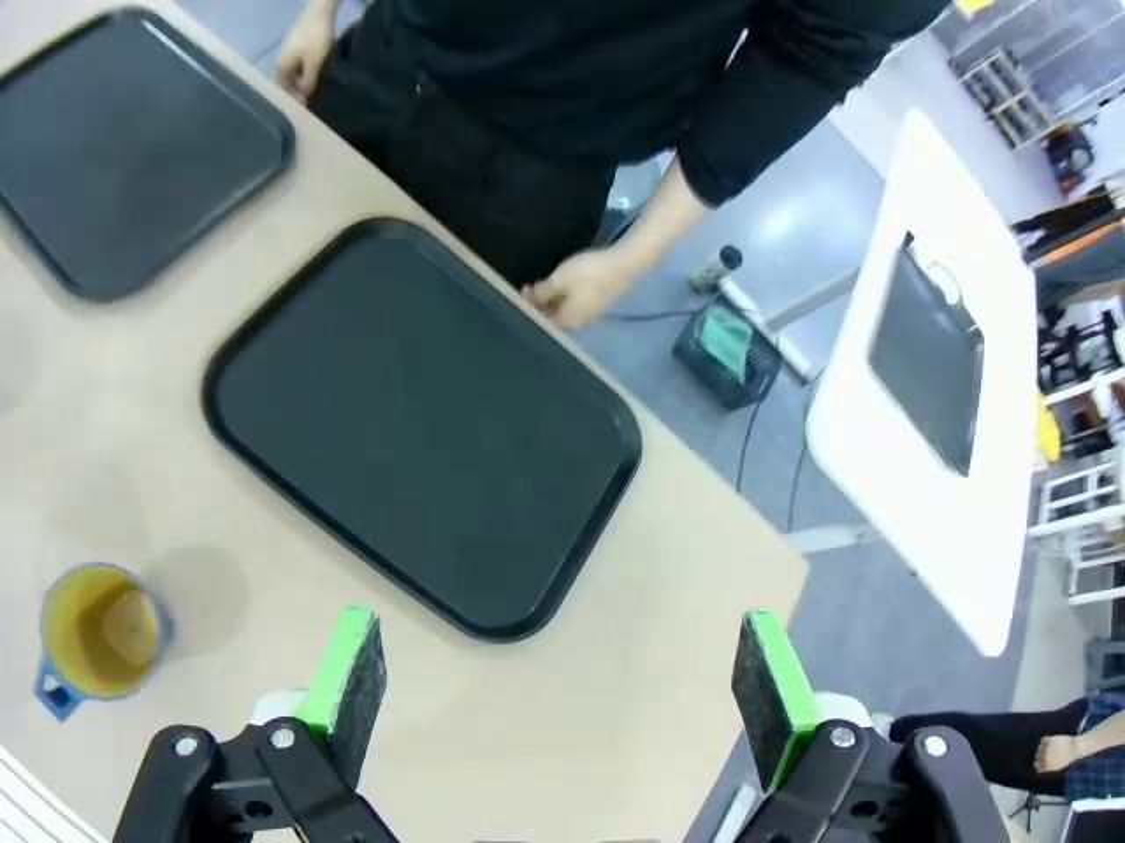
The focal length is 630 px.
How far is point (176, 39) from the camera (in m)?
0.481
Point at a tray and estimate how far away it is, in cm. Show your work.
Pixel: (389, 394)
Opposite edges: (274, 296), (585, 557)
Apparent size = √((585 − 274)² + (557 − 296)²) = 406 px
Real size ≈ 34.7 cm
Distance from the camera = focal length × real size / apparent size = 630 × 34.7 / 406 = 53.8 cm
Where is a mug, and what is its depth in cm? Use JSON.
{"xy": [102, 624], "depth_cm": 35.4}
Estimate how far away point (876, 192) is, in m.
2.817
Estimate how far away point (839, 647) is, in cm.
177.1
